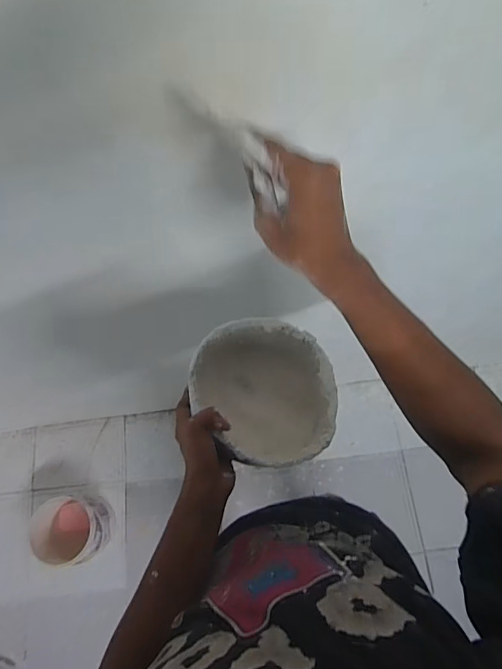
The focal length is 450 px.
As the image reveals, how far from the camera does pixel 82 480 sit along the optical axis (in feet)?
4.604

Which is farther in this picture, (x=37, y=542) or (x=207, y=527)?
(x=37, y=542)

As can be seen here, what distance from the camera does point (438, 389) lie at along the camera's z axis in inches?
15.38

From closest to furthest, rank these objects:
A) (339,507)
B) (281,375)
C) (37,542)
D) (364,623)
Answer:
(364,623), (339,507), (281,375), (37,542)

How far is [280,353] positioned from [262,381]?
0.154ft

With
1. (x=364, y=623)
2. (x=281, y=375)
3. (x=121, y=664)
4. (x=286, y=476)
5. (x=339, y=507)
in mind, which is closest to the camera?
(x=364, y=623)

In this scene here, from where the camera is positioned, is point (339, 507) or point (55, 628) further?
point (55, 628)

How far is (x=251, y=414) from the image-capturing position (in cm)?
62.2

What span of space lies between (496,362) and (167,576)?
1.288m

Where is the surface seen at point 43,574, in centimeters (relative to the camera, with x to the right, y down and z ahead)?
(-61.2, 71.0, 133.1)

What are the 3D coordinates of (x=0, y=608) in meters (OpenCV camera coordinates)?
(-0.711, 0.780, 1.281)

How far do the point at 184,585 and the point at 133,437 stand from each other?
1031 millimetres

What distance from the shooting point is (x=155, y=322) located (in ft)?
4.516

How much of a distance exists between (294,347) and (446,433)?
248 millimetres

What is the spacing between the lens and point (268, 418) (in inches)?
24.50

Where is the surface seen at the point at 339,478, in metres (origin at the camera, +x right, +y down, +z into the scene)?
(0.267, 0.435, 1.359)

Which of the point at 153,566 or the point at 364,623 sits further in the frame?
the point at 153,566

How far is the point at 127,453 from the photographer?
4.693 feet

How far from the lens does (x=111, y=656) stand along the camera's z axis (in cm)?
42.7

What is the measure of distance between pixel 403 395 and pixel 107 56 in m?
0.932

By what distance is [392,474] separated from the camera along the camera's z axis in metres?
1.281

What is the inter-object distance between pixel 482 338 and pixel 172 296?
0.960 m

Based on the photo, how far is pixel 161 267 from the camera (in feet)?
4.378
